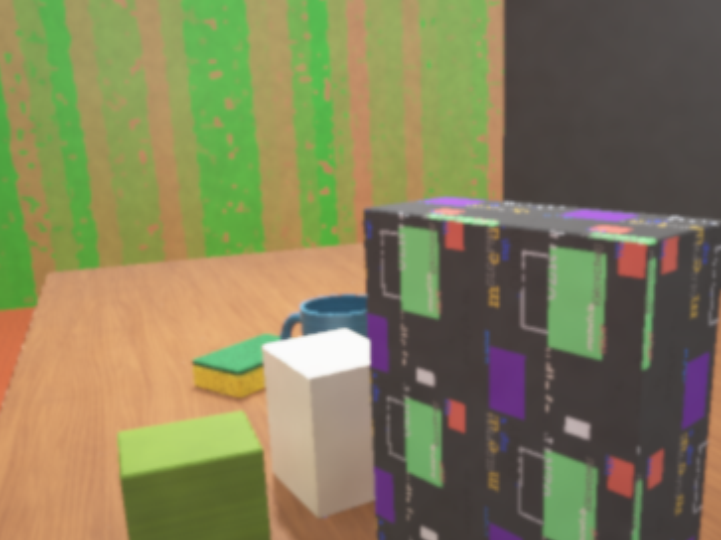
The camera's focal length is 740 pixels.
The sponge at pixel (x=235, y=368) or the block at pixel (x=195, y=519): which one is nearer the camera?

the block

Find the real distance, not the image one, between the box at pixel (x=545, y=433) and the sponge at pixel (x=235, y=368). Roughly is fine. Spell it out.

forty-four centimetres

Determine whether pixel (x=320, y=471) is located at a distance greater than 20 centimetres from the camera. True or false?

true

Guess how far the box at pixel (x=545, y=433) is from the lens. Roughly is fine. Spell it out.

twenty-nine centimetres

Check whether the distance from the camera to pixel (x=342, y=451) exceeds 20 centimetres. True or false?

true

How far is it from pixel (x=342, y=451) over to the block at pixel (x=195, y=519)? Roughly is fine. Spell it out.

twelve centimetres

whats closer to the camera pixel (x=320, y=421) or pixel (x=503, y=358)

pixel (x=503, y=358)

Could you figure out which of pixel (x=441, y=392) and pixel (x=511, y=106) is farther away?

pixel (x=511, y=106)

